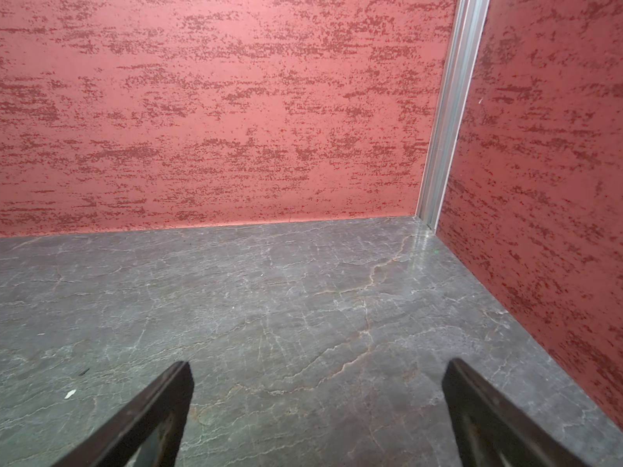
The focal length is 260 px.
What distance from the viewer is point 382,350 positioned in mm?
264

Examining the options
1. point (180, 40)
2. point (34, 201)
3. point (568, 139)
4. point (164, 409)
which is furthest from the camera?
point (34, 201)

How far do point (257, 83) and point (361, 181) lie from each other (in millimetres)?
238

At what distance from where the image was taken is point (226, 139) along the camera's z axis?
0.434m

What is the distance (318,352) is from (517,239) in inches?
11.74

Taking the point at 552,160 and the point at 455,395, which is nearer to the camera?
the point at 455,395

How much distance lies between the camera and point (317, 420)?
21.2cm

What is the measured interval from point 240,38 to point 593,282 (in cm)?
50.6

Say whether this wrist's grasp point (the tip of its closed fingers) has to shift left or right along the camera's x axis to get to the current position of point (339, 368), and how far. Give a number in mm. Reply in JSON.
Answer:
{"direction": "right", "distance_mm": 25}

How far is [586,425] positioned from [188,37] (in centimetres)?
58.1

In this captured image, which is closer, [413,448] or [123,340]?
[413,448]

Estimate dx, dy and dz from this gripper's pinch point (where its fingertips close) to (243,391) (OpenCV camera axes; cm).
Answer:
(-6.1, 8.0, 13.6)

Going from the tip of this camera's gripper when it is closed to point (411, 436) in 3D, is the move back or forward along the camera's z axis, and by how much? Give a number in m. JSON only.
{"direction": "forward", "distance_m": 0.106}

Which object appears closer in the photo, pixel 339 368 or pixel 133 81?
pixel 339 368

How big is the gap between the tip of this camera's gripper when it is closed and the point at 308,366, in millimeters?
170

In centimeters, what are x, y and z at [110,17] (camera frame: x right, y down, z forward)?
(-26.7, -26.8, 34.7)

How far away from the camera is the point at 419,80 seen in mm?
431

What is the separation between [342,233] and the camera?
1.487 ft

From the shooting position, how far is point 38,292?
0.336 m

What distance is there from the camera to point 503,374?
241mm

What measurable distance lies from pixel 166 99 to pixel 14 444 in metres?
0.391

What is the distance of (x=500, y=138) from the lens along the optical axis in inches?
14.17

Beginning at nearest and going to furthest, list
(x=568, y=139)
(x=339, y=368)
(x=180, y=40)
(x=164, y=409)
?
(x=164, y=409)
(x=339, y=368)
(x=568, y=139)
(x=180, y=40)

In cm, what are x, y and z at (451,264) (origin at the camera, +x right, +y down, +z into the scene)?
(20.5, 4.2, 38.0)

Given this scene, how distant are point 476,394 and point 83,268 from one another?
1.575 feet

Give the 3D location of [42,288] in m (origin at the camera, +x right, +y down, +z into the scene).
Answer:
(-0.348, 0.066, 0.343)

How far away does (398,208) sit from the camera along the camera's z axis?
534 millimetres
